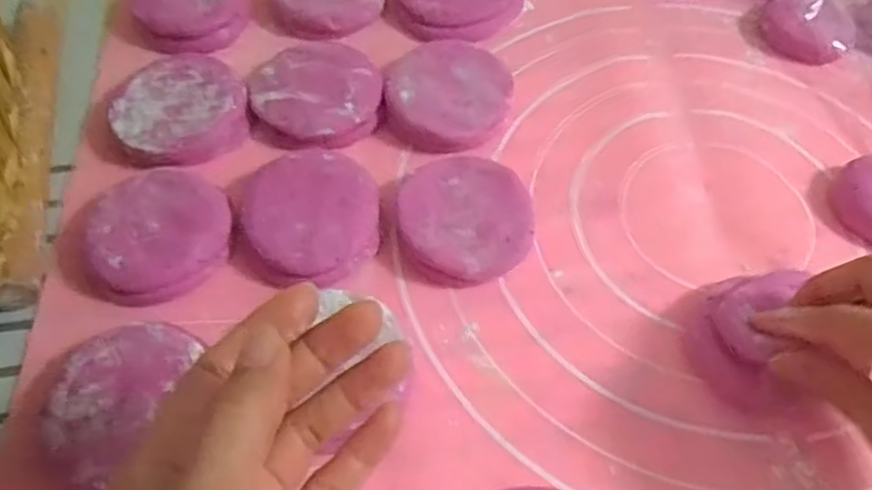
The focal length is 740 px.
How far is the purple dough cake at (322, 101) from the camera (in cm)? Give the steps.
Endpoints: (247, 94), (381, 94)
True span ~ 7.9 cm
Span in pixels = 381 - 247 = 134 px
Distance = focal length * true span / span in pixels = 740 * 7.9 / 134 = 43.6 cm
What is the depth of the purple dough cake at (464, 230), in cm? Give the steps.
Endpoints: (394, 222), (534, 222)
True span ~ 7.3 cm
Span in pixels = 534 - 394 = 140 px
Distance = focal length * true span / span in pixels = 740 * 7.3 / 140 = 38.6 cm
